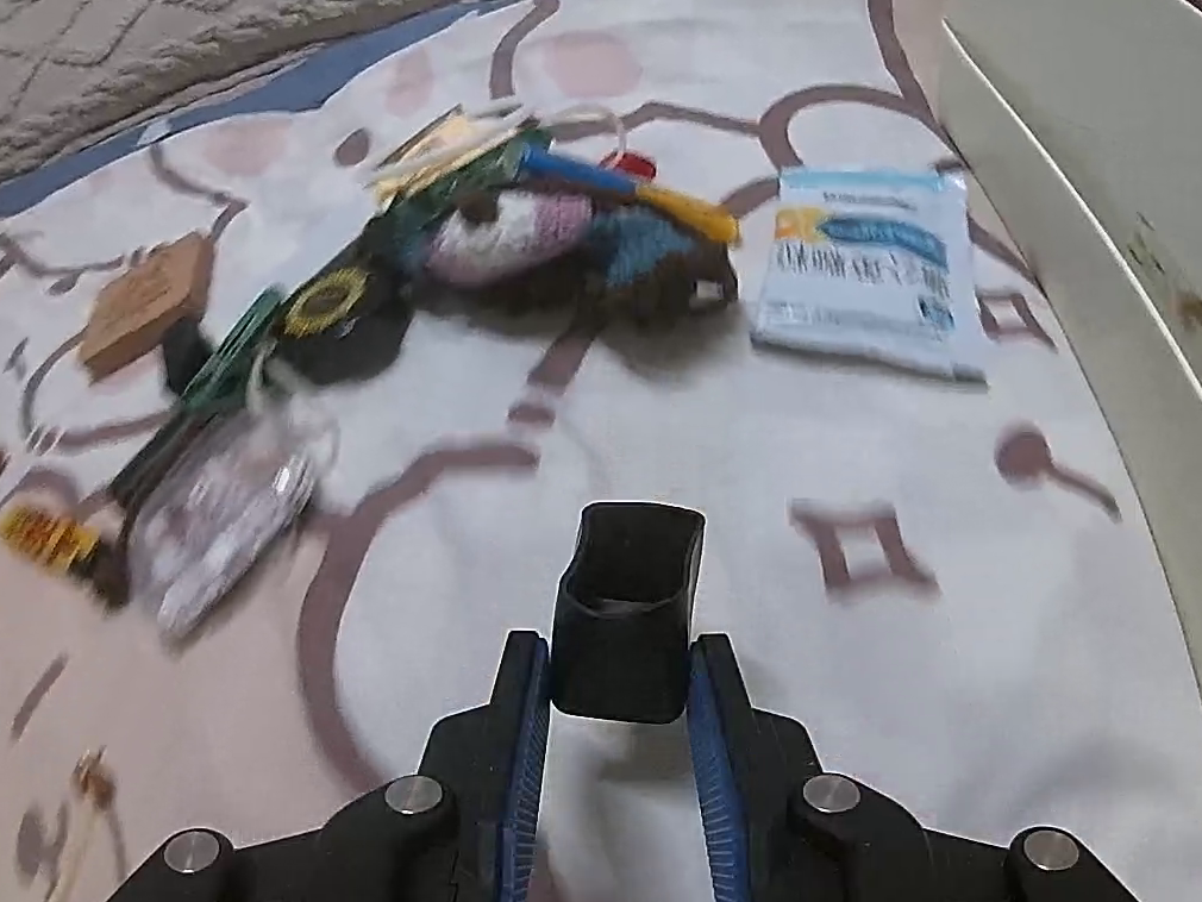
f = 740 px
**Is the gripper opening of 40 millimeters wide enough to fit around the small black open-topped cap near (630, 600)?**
Yes.

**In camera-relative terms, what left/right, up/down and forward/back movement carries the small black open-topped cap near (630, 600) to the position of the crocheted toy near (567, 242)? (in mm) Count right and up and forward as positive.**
(-16, 82, 81)

